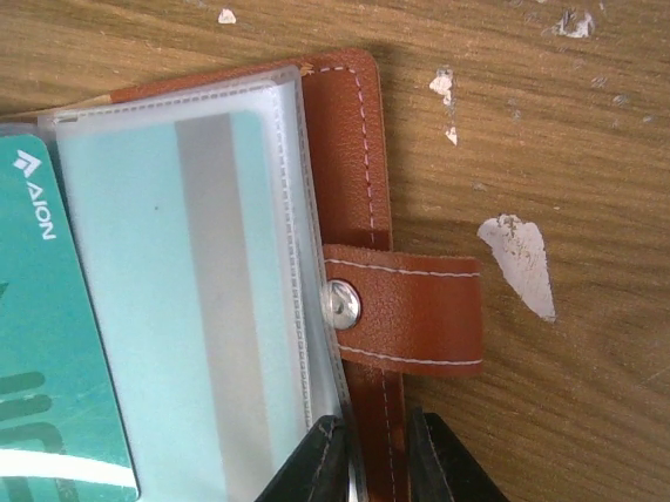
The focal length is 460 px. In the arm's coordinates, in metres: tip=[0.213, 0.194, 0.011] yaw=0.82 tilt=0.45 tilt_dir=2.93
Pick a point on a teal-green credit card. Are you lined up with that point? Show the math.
Teal-green credit card: at (66, 468)
Spot straight below the gripper: (379, 441)
Offset right in the image ≈ -0.071 m
Offset up in the image ≈ -0.009 m
Image right, in the arm's axes = (cos(yaw), sin(yaw)) = (cos(0.82), sin(0.82)) = (0.682, 0.731)
Image up, in the arm's axes = (-sin(yaw), cos(yaw)) = (-0.731, 0.682)
Move = offset right · image right + offset up · image up = -0.071 · (0.682, 0.731) + (-0.009) · (-0.731, 0.682) = (-0.042, -0.058) m
New position = tip + move = (0.213, 0.194) + (-0.042, -0.058) = (0.171, 0.136) m
Distance to move = √((-0.042)² + (-0.058)²) = 0.072 m
Lined up (within 0.02 m)? 0.072 ≥ 0.02, so no
